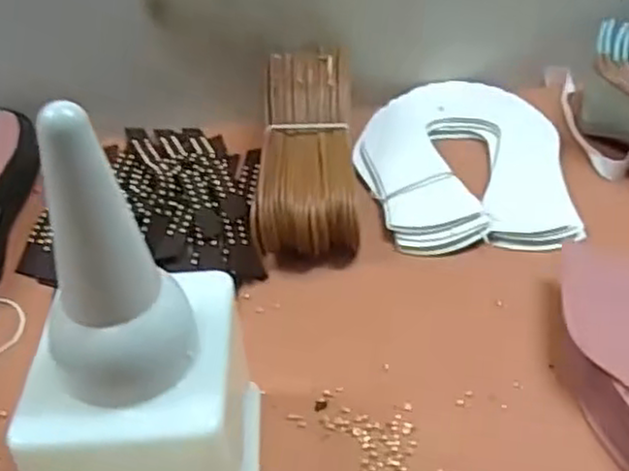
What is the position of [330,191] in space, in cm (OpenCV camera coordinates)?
(1.3, -3.4, 54.9)

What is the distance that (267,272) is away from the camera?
558 millimetres

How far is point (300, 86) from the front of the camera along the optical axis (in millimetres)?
635

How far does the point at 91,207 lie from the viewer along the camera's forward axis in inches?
11.49

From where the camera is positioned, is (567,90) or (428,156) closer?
(428,156)

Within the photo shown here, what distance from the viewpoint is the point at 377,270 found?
560 millimetres

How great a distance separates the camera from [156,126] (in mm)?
720

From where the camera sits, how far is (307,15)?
2.259 feet

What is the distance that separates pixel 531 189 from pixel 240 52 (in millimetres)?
313

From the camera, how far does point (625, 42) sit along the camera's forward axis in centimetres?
65.8

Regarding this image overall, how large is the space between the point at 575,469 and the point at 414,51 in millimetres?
452

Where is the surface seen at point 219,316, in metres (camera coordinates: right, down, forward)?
(-0.050, 0.043, 0.378)

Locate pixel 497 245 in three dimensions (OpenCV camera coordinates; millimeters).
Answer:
(143, 8, 557)

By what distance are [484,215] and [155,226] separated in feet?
0.882

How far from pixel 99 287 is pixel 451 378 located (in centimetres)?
25.6

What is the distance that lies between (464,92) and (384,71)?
85 millimetres

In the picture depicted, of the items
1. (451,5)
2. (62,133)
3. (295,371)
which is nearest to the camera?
(62,133)

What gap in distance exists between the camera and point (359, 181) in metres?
0.631

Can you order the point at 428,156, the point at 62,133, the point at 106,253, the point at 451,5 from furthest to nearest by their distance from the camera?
the point at 451,5 → the point at 428,156 → the point at 106,253 → the point at 62,133

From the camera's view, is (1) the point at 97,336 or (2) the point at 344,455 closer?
(1) the point at 97,336

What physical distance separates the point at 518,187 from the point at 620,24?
22.0 cm

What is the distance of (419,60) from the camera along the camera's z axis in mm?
730

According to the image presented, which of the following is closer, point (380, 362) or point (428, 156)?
point (380, 362)
